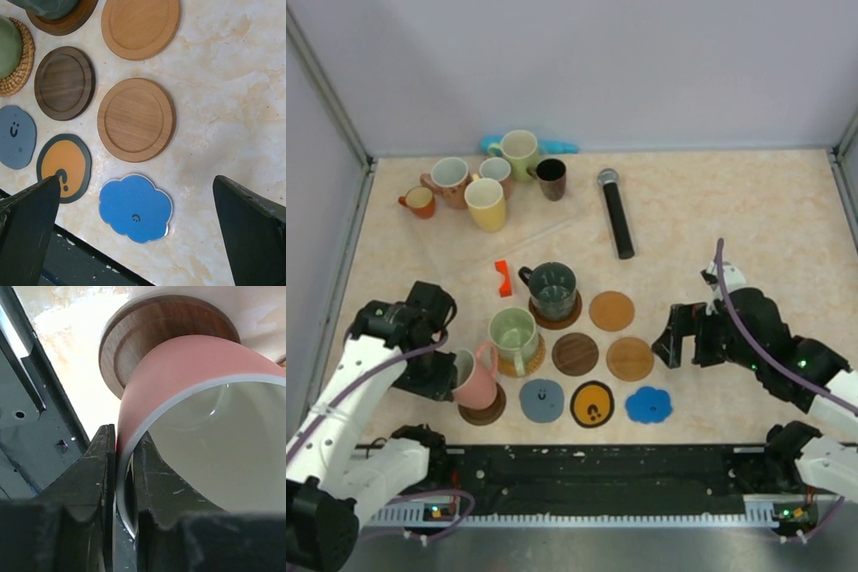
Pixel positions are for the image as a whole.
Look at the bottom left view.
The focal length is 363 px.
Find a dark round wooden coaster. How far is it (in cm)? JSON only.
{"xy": [157, 333], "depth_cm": 21.5}
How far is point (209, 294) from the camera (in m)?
0.205
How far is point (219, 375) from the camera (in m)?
0.114
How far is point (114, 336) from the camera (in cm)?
21.8
